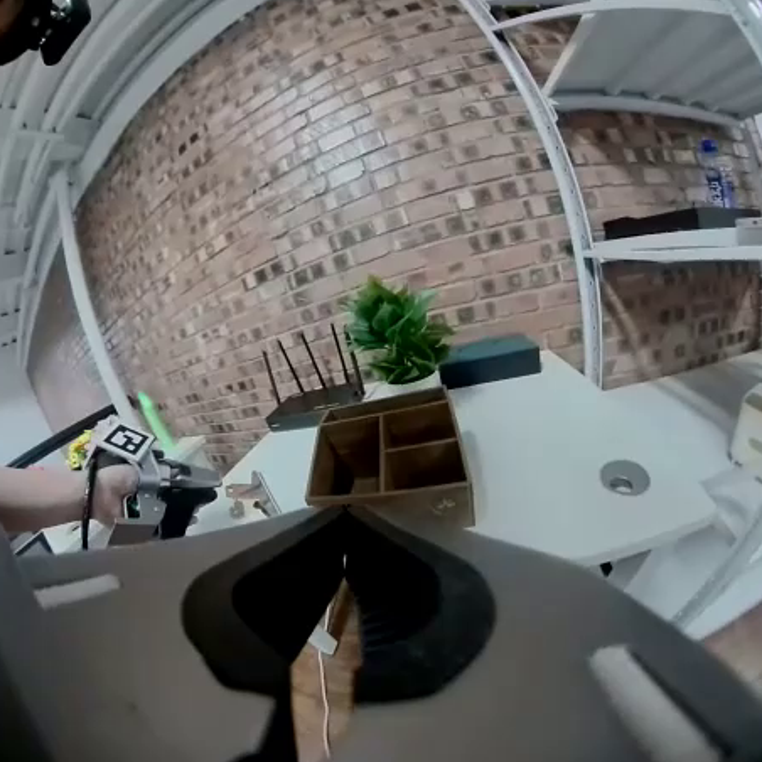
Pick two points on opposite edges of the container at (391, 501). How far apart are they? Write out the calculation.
Real size ≈ 20.0 cm
Opposite edges: (315, 438), (464, 459)
Size in the image = √((464 - 315)² + (459 - 438)²) = 150 px
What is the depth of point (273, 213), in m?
0.693
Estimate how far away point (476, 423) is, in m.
0.429
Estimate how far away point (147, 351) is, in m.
1.123
